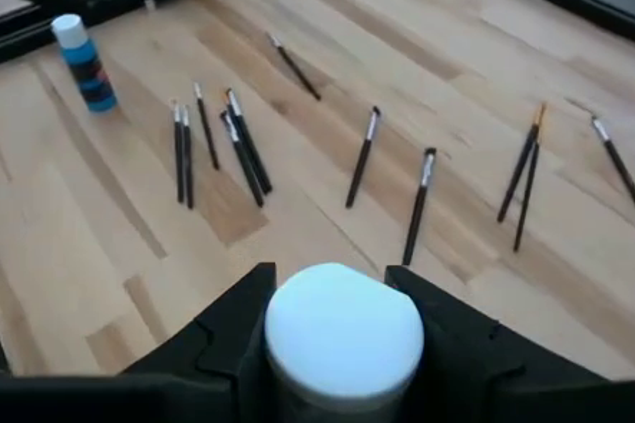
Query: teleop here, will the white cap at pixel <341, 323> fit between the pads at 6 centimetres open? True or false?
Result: True
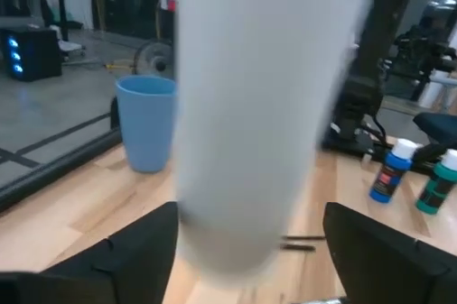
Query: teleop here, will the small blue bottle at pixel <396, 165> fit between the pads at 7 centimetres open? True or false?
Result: True
